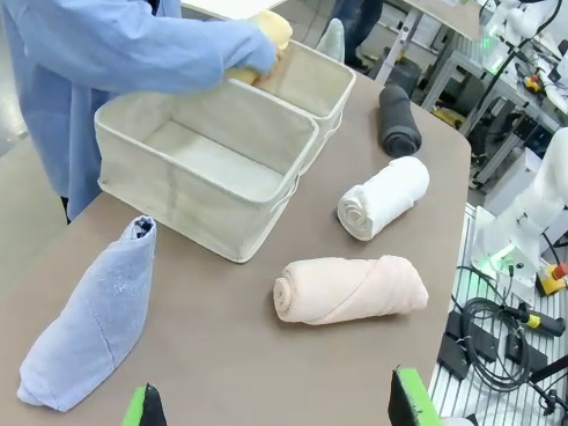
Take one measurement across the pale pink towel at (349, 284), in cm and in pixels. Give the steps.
Actual size ≈ 8.3 cm
Edge pixels: (346, 259), (353, 318)
Apparent size = √((353 − 346)² + (318 − 259)²) = 59 px
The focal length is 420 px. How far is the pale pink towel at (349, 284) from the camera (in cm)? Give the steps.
Distance from the camera = focal length × actual size ÷ apparent size = 420 × 8.3 ÷ 59 = 59.1 cm
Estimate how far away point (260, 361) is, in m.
0.55
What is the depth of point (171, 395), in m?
0.51
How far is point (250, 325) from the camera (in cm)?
57.6
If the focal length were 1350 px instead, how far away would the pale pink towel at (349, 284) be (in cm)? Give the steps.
Distance from the camera = focal length × actual size ÷ apparent size = 1350 × 8.3 ÷ 59 = 189.9 cm
